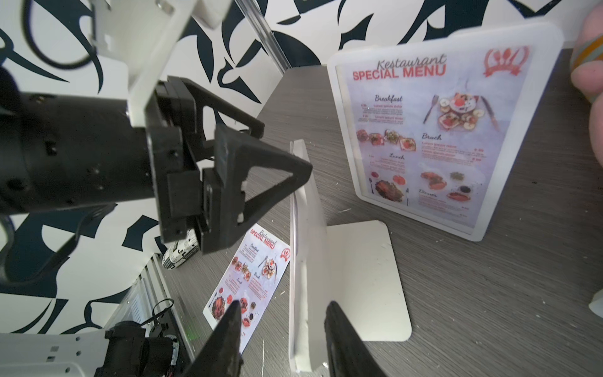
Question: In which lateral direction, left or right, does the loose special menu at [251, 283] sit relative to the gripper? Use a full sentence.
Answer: The loose special menu at [251, 283] lies to the gripper's left.

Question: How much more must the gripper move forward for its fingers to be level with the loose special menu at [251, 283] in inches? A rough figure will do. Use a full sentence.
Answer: The approach depth from the fingertips to the loose special menu at [251, 283] is about 9 inches.

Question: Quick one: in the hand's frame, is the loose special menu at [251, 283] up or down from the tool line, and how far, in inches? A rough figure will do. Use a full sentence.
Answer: The TCP, moving up or down in the end effector's frame to center on the loose special menu at [251, 283], needs to go 10 inches down.

